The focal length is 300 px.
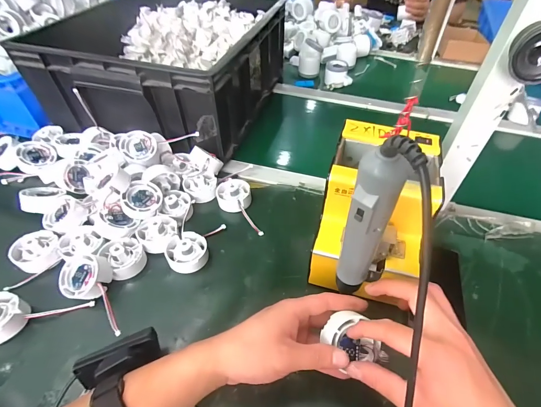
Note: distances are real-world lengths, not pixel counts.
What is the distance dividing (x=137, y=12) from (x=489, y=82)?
0.749 meters

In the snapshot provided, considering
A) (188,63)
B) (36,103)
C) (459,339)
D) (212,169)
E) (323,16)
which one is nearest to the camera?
(459,339)

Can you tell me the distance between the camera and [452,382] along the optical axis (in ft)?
0.686

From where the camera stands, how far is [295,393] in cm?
30.4

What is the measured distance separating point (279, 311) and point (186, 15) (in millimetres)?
717

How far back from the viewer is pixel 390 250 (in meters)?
0.324

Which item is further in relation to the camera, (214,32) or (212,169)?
(214,32)

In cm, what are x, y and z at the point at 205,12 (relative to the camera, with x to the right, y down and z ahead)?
(-14.0, -42.3, 72.8)

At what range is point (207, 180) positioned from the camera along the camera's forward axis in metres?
0.521

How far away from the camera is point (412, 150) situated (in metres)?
0.160

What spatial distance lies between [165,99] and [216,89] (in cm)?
10.3

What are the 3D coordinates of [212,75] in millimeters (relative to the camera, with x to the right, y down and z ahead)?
(-81, -182, 461)

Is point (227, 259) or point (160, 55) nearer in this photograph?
point (227, 259)

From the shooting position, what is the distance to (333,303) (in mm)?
291

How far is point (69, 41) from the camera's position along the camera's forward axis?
0.634 metres

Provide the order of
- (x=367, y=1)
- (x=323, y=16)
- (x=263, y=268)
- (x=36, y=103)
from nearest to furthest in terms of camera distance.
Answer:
1. (x=263, y=268)
2. (x=36, y=103)
3. (x=323, y=16)
4. (x=367, y=1)

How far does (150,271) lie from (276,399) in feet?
0.772

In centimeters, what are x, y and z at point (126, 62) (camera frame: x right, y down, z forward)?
(-20.8, -20.3, 48.2)

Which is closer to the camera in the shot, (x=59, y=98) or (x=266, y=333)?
(x=266, y=333)

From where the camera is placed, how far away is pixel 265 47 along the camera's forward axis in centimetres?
70.0

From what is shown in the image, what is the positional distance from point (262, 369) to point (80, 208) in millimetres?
353

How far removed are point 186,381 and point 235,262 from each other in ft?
0.610

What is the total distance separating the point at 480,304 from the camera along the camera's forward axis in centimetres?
37.2
